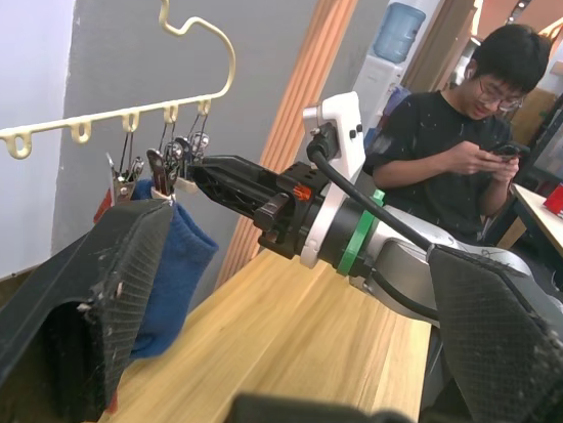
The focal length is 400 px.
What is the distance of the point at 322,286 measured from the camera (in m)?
0.603

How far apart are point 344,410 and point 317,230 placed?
214 mm

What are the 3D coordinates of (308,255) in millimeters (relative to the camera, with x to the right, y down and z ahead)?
(17, 29, 268)

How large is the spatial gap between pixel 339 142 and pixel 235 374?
0.293 meters

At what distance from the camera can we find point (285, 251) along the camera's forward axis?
28.5 centimetres

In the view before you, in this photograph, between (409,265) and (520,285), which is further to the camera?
(409,265)

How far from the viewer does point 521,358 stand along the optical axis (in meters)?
0.070

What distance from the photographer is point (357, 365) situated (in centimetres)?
47.4

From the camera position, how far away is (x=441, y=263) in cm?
10.2

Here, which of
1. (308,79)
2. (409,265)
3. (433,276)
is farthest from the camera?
(308,79)

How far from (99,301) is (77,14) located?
1044 millimetres

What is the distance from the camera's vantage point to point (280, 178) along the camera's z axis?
273mm

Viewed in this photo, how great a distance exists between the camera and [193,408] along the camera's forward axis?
38.3 cm

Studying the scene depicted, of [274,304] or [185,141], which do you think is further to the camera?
[274,304]

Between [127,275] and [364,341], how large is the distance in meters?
0.484

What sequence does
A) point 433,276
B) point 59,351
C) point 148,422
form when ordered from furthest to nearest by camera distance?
point 148,422 → point 433,276 → point 59,351

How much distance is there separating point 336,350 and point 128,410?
0.789 feet

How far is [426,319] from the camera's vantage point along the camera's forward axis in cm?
26.3

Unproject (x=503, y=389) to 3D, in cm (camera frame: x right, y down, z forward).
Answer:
(4.0, 3.2, 7.4)

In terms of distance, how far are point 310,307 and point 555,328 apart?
0.499m

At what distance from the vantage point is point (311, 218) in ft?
0.870

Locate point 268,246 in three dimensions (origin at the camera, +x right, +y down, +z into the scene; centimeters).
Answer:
(-0.9, 2.4, 28.6)

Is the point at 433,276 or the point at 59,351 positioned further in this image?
the point at 433,276
